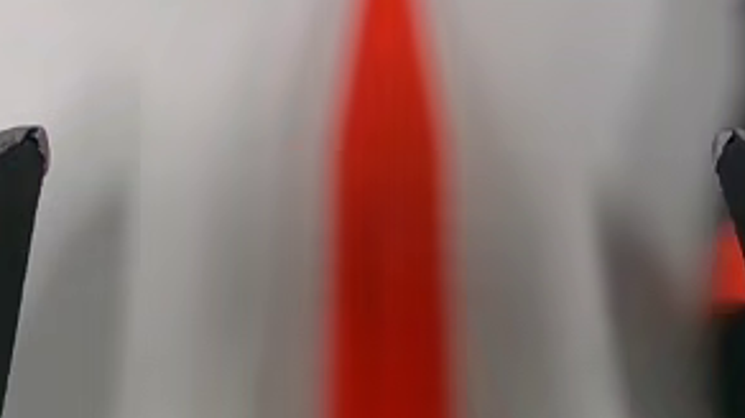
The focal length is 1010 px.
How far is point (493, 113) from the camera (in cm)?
14.8
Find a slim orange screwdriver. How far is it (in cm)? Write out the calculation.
Pixel: (386, 240)
Edges: (332, 234), (445, 234)
Size in pixels = 445 - 332 = 113 px
Actual size ≈ 1.5 cm
Depth = focal length * actual size / size in pixels = 1010 * 1.5 / 113 = 13.4 cm
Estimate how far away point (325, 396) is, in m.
0.128
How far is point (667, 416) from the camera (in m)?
0.128
